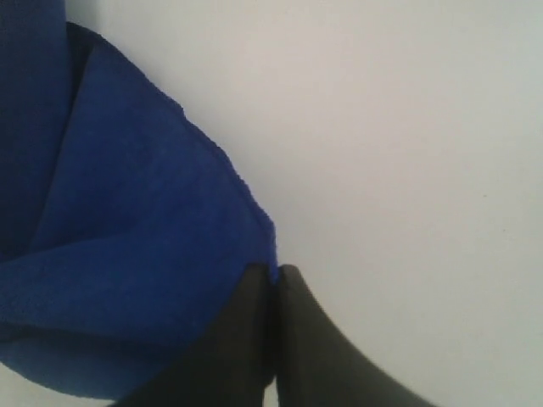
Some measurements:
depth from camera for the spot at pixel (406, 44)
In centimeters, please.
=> 26.1
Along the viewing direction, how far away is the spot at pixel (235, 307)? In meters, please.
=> 0.090
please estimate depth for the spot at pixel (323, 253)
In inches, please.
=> 9.8
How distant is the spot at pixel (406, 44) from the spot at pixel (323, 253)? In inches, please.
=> 5.5
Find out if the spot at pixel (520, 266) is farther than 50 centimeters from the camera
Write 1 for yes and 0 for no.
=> 0
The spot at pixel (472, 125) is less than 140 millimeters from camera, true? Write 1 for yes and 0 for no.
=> 0
